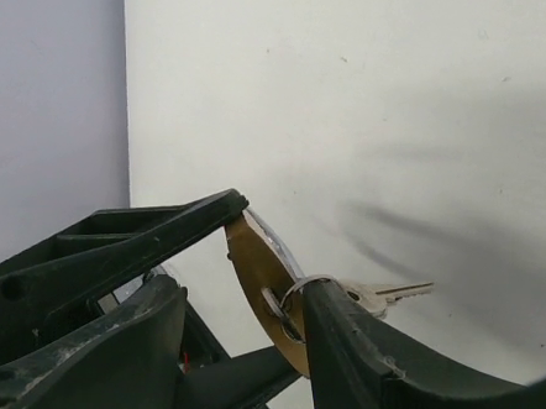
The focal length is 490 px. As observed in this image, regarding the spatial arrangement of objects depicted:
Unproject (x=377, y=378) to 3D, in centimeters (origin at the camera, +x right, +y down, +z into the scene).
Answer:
(1.5, 2.6, 7.0)

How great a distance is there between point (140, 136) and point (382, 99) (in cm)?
47.1

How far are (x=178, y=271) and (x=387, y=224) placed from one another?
0.374 metres

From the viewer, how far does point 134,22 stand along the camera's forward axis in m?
0.632

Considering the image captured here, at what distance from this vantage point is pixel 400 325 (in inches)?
10.64

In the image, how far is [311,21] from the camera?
31.1 centimetres

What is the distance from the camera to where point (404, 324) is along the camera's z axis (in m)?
0.267

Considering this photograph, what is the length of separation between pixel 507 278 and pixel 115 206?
0.710m

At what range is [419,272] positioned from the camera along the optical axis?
0.255 meters

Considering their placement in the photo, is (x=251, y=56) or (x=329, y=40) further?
(x=251, y=56)

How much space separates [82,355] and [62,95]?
0.725m

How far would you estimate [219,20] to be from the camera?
42.0 cm

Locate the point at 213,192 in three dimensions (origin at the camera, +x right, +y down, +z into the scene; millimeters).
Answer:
(-58, -11, 473)

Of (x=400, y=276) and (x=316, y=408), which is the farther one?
(x=400, y=276)

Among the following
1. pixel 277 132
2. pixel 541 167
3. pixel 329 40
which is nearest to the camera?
pixel 541 167

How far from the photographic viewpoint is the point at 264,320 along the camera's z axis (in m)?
0.156

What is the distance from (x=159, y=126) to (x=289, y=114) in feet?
0.952

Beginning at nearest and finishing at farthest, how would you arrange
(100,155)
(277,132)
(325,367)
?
(325,367) → (277,132) → (100,155)

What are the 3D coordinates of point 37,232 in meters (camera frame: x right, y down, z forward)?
(-0.380, 0.046, 0.762)

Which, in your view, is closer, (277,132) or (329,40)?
(329,40)

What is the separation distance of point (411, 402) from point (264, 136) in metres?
0.329

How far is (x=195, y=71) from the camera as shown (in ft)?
1.567

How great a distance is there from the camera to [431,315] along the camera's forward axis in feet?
0.821
